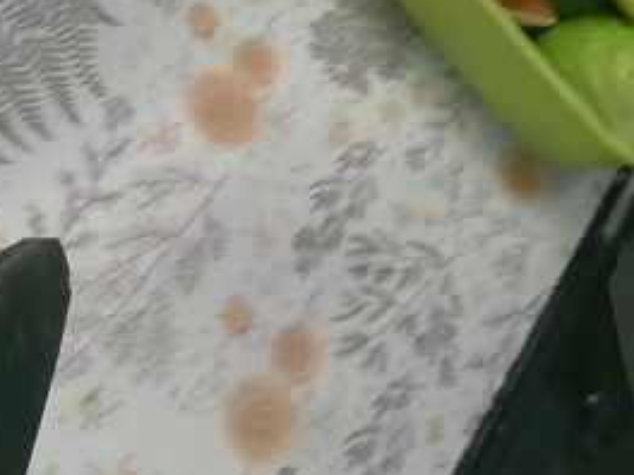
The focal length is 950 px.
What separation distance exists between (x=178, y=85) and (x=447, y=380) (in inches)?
9.04

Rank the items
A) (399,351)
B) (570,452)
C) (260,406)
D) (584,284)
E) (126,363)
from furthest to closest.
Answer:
(584,284)
(570,452)
(399,351)
(260,406)
(126,363)

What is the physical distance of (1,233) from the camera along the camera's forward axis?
44.7 cm

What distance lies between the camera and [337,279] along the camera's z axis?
1.765ft

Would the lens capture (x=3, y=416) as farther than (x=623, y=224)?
No

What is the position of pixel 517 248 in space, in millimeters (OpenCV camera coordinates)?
(132, 7, 618)

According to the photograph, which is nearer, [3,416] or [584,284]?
[3,416]

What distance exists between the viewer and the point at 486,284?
1.950ft

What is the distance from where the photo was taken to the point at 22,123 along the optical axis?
0.47 meters

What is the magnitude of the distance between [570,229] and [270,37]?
0.25 metres

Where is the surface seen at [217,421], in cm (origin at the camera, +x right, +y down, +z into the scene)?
(-4.9, 9.0, 47.7)

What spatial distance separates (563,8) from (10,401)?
0.55 m

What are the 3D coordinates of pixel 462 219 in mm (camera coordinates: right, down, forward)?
(93, -12, 599)

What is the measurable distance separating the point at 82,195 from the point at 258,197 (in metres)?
0.10

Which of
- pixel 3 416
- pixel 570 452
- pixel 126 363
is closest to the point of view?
pixel 3 416

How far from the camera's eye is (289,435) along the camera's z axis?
0.49 metres

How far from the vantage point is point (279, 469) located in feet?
1.60

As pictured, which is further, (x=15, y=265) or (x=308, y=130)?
(x=308, y=130)

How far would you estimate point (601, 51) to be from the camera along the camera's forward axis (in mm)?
578

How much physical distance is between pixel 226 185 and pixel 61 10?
0.421 feet

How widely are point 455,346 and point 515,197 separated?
122 millimetres

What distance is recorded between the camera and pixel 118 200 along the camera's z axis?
1.585 ft

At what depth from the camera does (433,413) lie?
545 millimetres
